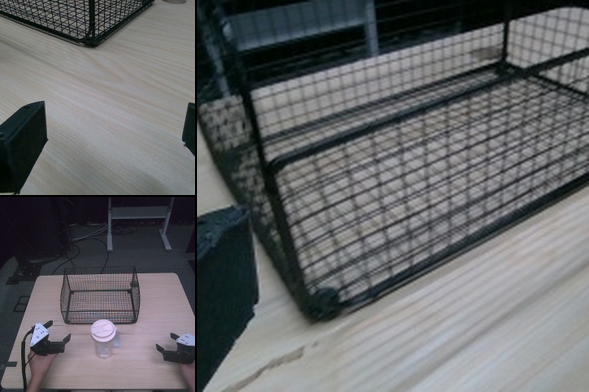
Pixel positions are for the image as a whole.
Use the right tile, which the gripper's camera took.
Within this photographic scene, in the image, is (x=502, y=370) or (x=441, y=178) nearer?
(x=502, y=370)

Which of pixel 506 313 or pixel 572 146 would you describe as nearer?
pixel 506 313

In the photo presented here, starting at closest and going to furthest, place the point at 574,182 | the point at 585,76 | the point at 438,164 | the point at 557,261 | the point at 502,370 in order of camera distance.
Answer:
the point at 502,370 < the point at 557,261 < the point at 574,182 < the point at 438,164 < the point at 585,76

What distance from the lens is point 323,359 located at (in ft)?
0.707

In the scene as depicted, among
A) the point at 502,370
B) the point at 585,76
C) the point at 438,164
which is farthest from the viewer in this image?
the point at 585,76

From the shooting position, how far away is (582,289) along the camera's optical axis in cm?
23.2

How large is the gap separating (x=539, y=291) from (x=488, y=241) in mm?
48

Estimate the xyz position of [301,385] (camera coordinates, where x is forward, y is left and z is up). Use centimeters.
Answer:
(20.5, 4.2, -8.9)

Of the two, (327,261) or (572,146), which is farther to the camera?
(572,146)

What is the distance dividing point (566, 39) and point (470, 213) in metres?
0.383

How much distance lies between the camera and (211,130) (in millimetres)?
318

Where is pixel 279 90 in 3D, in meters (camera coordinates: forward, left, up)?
(0.481, 0.123, 0.116)

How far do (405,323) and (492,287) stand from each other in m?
0.053

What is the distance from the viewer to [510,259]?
256mm

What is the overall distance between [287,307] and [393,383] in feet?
0.248

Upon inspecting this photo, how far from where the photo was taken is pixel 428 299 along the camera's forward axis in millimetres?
238

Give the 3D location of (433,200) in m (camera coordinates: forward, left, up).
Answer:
(0.304, -0.029, -0.003)

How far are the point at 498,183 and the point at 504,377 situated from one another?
151 millimetres

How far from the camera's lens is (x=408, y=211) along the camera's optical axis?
29.5cm

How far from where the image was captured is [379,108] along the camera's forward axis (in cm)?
42.6

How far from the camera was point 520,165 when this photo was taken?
1.078ft

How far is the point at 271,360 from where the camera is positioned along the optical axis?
0.217 meters

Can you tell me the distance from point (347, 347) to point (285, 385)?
3.3cm
